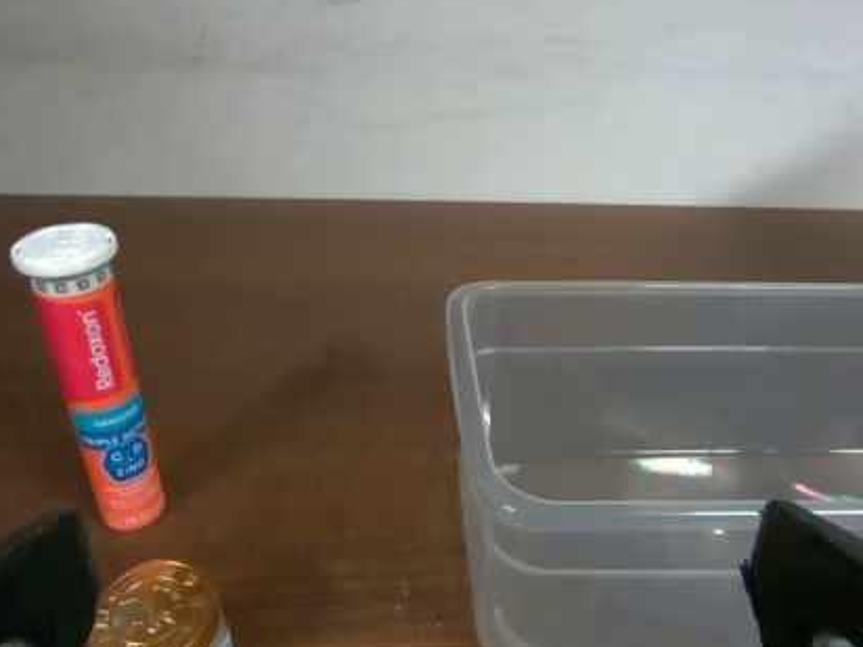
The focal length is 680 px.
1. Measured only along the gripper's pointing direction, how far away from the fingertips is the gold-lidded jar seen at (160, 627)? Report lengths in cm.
About 7.1 centimeters.
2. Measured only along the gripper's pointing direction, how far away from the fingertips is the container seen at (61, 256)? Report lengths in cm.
About 14.7 centimeters.
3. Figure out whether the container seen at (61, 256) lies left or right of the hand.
The answer is left.
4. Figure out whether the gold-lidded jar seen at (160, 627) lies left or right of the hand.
From what I can see, left.
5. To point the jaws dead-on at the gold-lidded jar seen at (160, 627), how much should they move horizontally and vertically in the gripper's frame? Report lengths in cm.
You'd move 8.2 centimeters left and 10.9 centimeters down.
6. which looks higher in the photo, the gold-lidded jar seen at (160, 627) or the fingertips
The fingertips are higher in the photo.
